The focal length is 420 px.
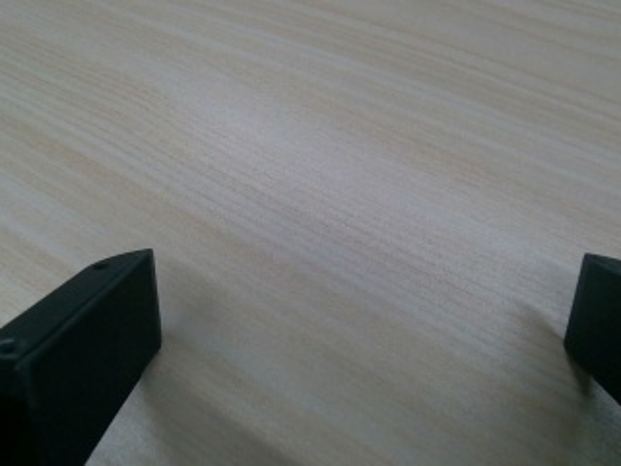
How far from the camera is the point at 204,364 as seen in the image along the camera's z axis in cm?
9.5

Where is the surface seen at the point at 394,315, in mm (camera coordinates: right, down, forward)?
(20, 19, 99)

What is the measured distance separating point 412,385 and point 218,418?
4.2 cm

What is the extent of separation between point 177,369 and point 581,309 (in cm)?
8.4

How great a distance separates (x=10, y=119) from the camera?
128 millimetres

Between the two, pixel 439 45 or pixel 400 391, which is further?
pixel 439 45

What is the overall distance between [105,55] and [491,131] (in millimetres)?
126

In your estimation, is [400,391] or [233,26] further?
[233,26]

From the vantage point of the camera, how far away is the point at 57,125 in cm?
12.7

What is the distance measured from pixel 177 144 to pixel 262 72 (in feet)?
0.121

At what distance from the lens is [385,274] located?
0.340 ft

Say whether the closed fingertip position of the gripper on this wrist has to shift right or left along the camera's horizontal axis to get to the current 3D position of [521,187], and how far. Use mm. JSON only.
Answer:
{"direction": "right", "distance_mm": 47}

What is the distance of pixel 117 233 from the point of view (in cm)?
11.0

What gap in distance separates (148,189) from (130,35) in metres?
0.065

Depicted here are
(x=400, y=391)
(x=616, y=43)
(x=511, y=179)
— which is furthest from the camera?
(x=616, y=43)

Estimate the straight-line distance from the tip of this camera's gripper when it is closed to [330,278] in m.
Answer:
0.012

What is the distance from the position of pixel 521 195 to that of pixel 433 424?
0.212 ft

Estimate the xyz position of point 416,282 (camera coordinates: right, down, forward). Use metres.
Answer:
(0.026, 0.012, 0.102)

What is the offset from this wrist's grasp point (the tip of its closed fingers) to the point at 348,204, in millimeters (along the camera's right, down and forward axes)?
(-1, -14, 0)

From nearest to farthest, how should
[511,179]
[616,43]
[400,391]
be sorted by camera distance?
[400,391]
[511,179]
[616,43]

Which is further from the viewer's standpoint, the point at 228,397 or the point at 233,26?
the point at 233,26

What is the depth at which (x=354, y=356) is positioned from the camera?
0.095 metres

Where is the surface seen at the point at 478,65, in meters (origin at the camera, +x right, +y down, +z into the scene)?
(0.055, -0.055, 0.136)

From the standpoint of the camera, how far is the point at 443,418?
0.088 m

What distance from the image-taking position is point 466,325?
97 mm

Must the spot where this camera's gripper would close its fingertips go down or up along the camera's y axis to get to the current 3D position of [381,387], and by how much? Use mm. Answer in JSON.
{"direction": "down", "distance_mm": 27}

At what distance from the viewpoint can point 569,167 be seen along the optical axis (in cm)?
11.7
